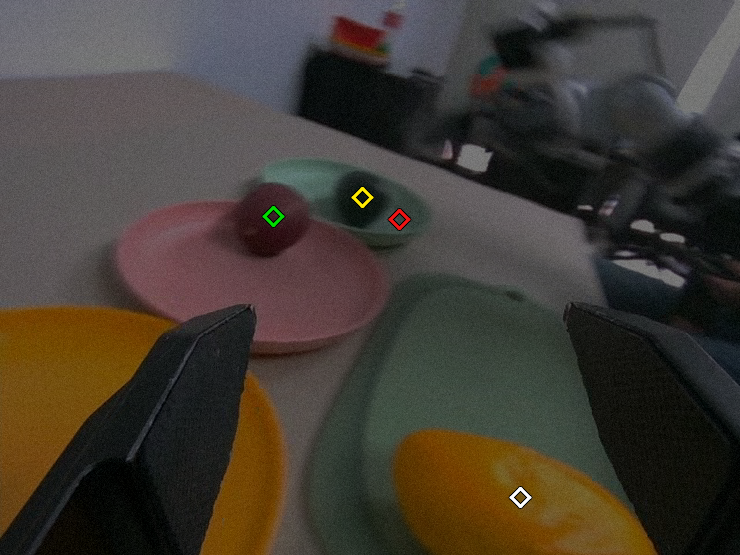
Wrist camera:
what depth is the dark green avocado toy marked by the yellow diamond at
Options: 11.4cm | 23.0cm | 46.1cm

46.1cm

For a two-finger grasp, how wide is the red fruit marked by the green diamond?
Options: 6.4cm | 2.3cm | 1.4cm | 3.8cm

6.4cm

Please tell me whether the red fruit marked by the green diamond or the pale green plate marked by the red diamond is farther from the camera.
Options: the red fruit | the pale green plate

the pale green plate

